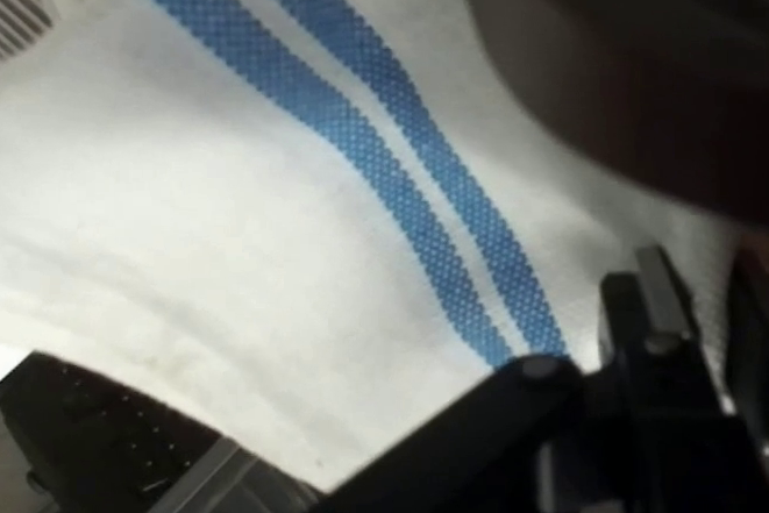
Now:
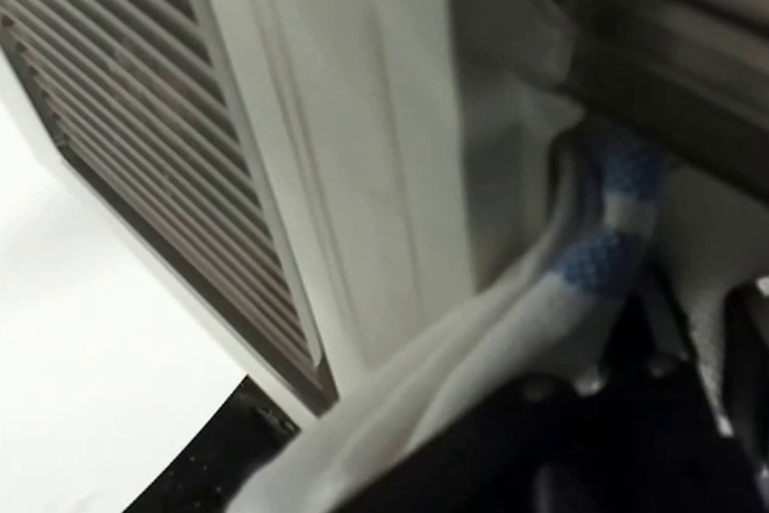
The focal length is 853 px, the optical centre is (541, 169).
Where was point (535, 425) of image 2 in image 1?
on the gripper
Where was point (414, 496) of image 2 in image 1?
on the gripper
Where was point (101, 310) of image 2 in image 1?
out of view
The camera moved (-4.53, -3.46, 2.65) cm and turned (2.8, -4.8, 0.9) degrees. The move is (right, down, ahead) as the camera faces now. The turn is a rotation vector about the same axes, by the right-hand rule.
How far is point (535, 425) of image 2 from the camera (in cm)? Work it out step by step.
Match in image 1: it moves with the camera, so can't triangulate
Depth ≈ 10.8 cm
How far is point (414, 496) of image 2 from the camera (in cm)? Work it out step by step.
Match in image 1: it moves with the camera, so can't triangulate
Depth ≈ 9.2 cm
